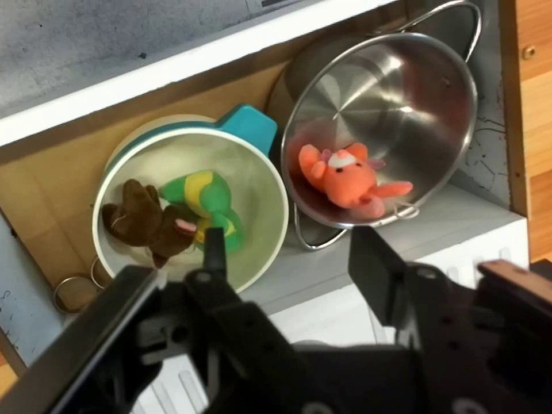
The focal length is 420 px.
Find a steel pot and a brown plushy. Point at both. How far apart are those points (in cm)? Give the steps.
Steel pot: pixel (377, 89), depth ~ 30.3 cm
Brown plushy: pixel (152, 227), depth ~ 28.3 cm
Offset across the image ~ 18.6 cm
Depth offset = 30.3 - 28.3 = 2.0 cm
Straight-line distance = sqrt(offset across the image**2 + depth offset**2) = sqrt(18.6**2 + 2.0**2) = 18.7 cm
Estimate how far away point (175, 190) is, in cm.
29.7
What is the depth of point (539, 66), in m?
0.228
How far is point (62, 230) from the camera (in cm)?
30.9
